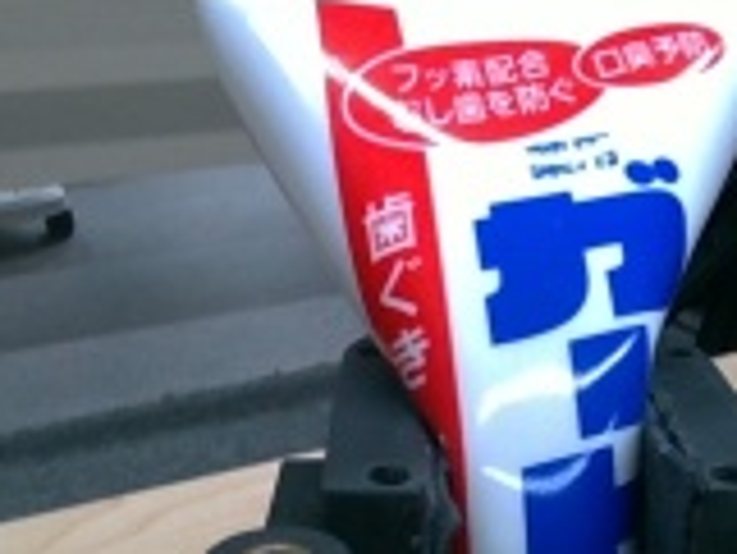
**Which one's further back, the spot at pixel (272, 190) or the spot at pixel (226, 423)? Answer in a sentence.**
Of the spot at pixel (272, 190) and the spot at pixel (226, 423), the one sitting further away is the spot at pixel (272, 190).

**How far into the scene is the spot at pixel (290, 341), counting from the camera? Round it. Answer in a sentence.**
The picture puts the spot at pixel (290, 341) at a depth of 1.6 meters.

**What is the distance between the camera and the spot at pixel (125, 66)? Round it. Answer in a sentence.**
The range from the camera to the spot at pixel (125, 66) is 1.3 meters.

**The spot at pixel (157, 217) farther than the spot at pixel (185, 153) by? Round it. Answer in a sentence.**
The depth of the spot at pixel (157, 217) exceeds that of the spot at pixel (185, 153) by 0.6 meters.

